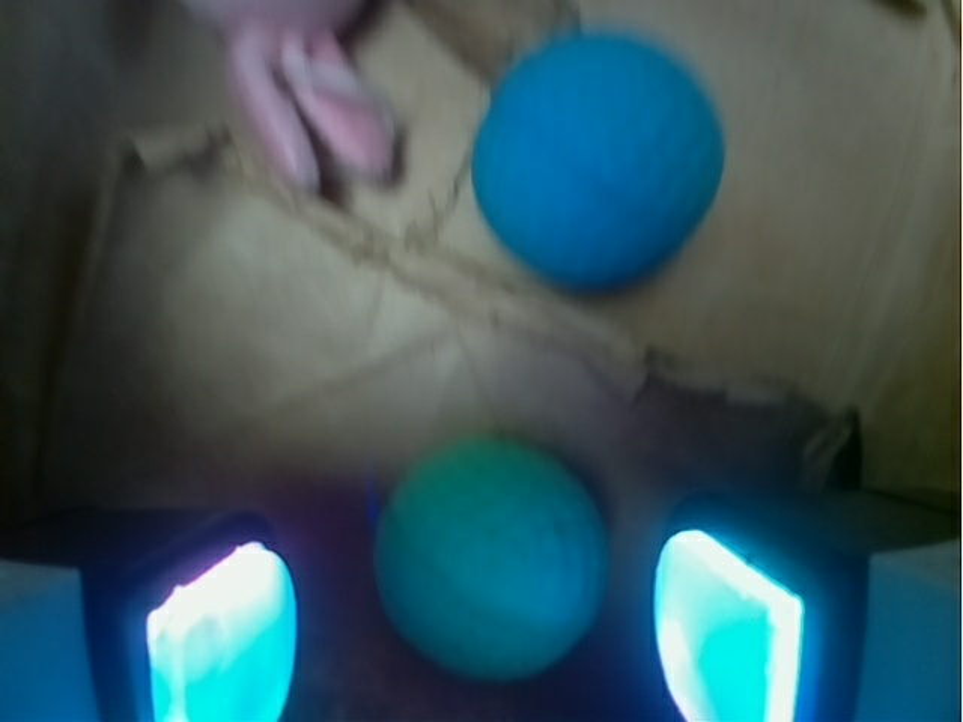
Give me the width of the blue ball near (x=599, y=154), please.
36 millimetres
